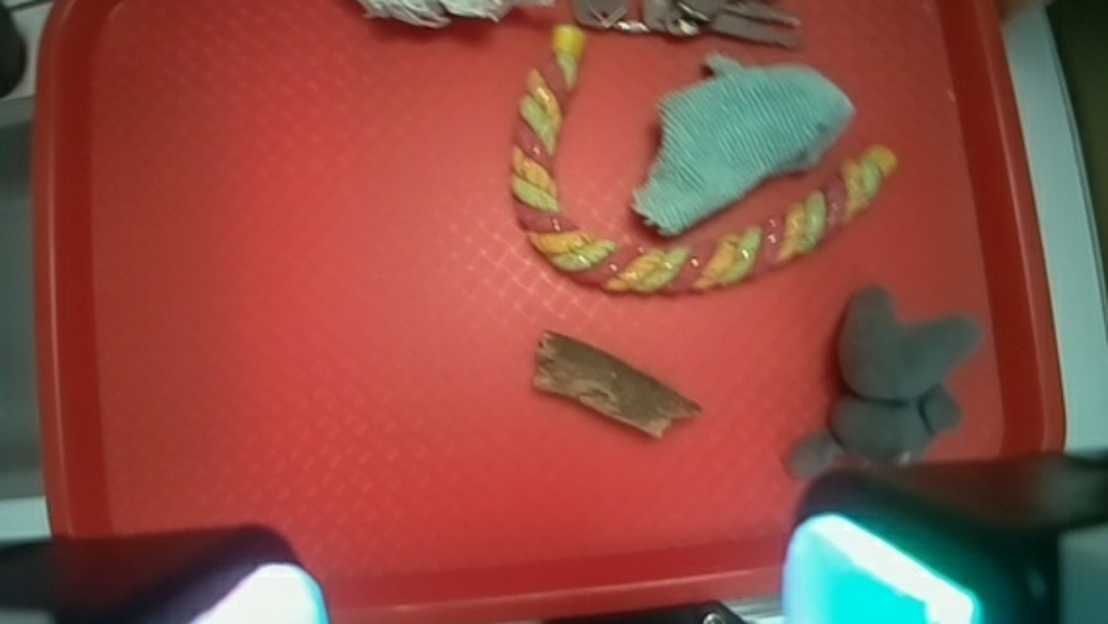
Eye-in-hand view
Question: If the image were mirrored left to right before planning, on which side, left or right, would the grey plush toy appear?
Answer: left

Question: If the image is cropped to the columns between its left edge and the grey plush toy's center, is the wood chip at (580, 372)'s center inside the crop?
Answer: yes

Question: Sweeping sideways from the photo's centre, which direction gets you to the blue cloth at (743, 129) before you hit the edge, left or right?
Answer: right

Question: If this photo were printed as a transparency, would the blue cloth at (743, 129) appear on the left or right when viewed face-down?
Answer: left

